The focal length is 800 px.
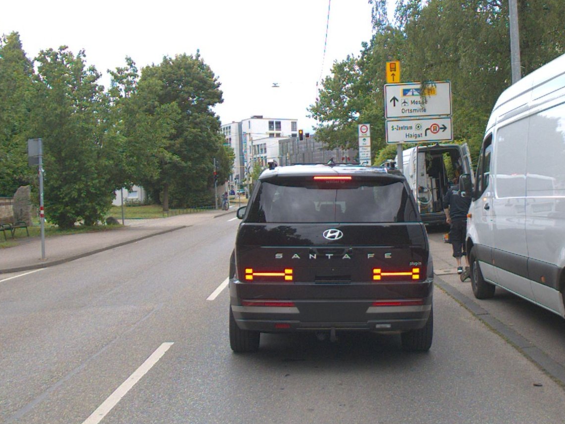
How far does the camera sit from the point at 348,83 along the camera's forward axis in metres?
63.8

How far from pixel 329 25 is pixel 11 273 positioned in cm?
1142

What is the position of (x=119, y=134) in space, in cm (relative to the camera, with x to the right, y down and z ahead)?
(-684, -311, 3413)

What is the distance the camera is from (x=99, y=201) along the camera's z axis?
3467cm

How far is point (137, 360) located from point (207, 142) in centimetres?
5393

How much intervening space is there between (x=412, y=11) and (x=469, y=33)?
2.69 metres

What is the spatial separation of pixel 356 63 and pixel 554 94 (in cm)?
5784

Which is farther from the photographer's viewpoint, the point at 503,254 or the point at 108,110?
the point at 108,110

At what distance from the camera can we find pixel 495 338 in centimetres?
808

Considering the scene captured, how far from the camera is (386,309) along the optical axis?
666 centimetres

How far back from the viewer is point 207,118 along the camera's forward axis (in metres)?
60.1

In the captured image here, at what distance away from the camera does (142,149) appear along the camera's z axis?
37.1m

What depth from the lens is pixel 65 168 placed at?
111ft

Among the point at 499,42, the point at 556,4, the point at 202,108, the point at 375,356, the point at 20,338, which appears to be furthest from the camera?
the point at 202,108

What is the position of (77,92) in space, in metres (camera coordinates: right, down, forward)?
(-8.57, -4.77, 34.06)

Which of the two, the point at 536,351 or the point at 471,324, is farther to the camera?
the point at 471,324

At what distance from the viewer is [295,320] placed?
22.2ft

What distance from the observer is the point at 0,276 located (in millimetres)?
17789

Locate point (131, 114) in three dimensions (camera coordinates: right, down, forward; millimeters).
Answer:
(-6837, -4242, 36794)

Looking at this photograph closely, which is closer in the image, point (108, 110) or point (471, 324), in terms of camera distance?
point (471, 324)

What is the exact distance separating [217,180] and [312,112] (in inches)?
445

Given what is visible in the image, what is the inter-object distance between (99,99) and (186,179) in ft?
85.3

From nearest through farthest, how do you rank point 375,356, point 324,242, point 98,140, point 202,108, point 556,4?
point 324,242
point 375,356
point 556,4
point 98,140
point 202,108
